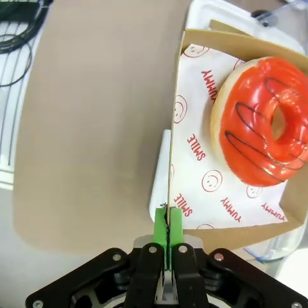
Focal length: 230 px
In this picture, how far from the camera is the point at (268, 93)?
Estimated at 151 mm.

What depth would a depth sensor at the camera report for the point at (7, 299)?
That's 1066 mm.

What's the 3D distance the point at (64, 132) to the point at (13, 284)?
1268 mm or so.

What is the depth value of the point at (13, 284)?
The camera is 1063 mm from the point at (13, 284).

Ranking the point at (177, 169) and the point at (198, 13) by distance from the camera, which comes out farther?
The point at (198, 13) is the farther one.

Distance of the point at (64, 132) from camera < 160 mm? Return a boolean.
false

